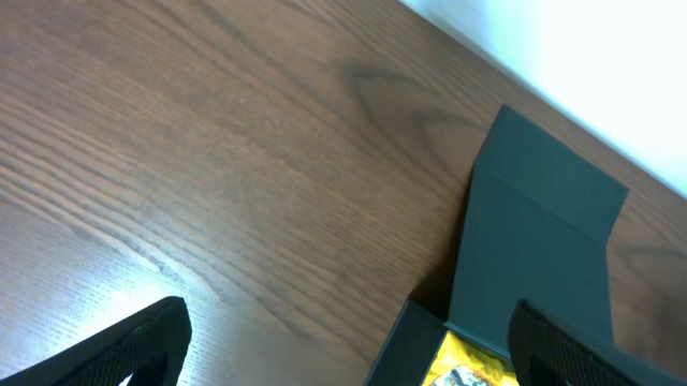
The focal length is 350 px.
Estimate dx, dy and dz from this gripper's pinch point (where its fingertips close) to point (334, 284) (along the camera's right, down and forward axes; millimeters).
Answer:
(-11, 58, 254)

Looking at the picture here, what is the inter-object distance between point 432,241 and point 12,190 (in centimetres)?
38.7

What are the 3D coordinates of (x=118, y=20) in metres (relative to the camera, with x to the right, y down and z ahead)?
(-0.206, -0.156, 0.312)

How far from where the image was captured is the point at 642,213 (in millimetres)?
433

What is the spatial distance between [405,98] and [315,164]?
4.72 inches

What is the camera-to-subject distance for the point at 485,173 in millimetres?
383

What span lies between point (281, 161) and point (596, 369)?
0.305 metres

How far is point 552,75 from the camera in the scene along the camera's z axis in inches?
15.54

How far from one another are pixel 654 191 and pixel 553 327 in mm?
502

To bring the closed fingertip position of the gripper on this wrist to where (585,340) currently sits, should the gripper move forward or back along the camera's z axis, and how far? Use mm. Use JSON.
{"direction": "back", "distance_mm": 27}

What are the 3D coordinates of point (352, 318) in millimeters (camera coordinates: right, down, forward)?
(7, 128, 353)

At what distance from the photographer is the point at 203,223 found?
1.064 feet

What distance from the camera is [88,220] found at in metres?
0.304

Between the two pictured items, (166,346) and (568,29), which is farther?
(568,29)

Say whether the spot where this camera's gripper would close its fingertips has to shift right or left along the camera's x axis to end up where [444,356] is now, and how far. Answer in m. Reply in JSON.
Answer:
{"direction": "right", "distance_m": 0.087}

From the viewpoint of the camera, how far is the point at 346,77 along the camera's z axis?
356 millimetres

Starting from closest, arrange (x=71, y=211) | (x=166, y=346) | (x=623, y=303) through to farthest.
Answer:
1. (x=166, y=346)
2. (x=71, y=211)
3. (x=623, y=303)

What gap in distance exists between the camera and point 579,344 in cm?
6.8

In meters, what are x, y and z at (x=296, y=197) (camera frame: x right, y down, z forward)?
(-0.048, 0.004, 0.343)

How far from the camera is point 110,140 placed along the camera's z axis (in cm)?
30.9

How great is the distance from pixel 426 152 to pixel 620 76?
213 millimetres

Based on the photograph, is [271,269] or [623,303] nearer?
[271,269]

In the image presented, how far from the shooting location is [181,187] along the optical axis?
32.1 cm

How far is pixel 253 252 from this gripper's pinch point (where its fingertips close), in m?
0.255

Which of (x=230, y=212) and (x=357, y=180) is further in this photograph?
(x=357, y=180)

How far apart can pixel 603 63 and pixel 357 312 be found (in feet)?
1.169

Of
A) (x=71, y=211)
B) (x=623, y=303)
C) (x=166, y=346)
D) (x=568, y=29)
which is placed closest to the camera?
(x=166, y=346)
